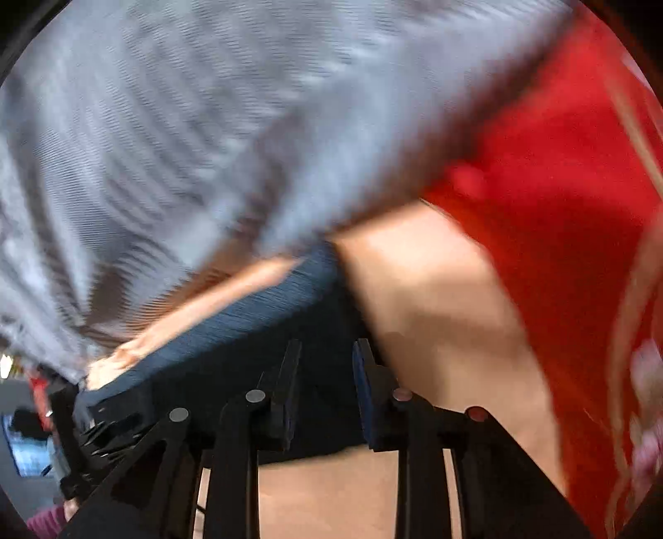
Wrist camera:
**Check if the surface at (307, 264) is closer to camera than the surface at (231, 197). Return JSON.**
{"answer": false}

**How far is it from the surface at (303, 311) over to the surface at (307, 264) in centimeters? No need to be exact. Return JSON.**
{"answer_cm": 4}

**From the camera's point of view, how much farther is the surface at (362, 274) than the surface at (432, 489) in centimeters? No need to be exact. Return JSON.**
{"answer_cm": 14}

**Work out how far the surface at (432, 489) is from the surface at (180, 140). [centimeters] No need to be exact. Return JSON.**
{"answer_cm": 19}

